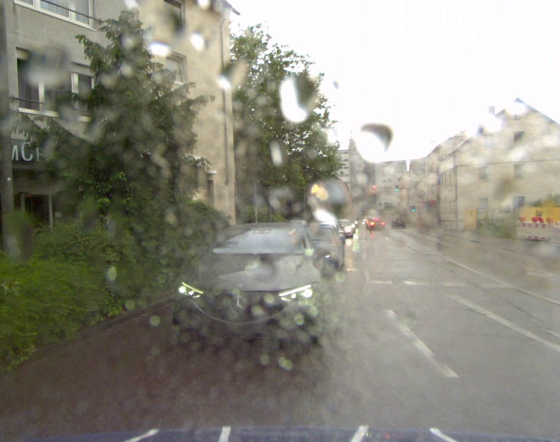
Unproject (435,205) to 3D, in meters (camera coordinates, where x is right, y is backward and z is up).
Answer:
(18.13, -51.58, 1.80)

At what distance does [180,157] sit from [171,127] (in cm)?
75

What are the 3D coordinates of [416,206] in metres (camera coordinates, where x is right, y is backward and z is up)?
(19.82, -64.39, 2.16)

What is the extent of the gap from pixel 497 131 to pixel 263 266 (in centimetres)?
4001

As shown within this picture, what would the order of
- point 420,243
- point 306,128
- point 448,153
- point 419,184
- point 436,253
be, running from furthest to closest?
point 419,184 → point 448,153 → point 306,128 → point 420,243 → point 436,253

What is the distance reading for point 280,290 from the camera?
4.87 meters

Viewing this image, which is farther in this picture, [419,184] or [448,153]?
[419,184]

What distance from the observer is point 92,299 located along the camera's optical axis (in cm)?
510

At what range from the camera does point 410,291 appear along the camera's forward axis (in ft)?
32.1

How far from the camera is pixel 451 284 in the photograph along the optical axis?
11.1 metres

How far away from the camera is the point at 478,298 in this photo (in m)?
9.17

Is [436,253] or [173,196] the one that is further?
[436,253]

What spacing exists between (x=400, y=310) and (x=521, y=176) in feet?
123

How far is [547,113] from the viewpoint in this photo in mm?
38542

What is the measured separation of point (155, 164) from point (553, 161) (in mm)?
40597

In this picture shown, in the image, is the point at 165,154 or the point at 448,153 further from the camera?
the point at 448,153

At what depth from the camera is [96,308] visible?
18.2ft

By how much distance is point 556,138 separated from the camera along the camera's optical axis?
38.7 metres

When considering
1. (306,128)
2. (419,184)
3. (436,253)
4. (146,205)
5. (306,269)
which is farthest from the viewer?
(419,184)

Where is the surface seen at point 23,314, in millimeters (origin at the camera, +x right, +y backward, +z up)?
(-2950, -4271, -1066)

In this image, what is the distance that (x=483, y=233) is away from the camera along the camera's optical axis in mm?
32980

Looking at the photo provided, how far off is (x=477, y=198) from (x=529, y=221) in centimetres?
1343

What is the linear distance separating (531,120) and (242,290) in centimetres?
4187
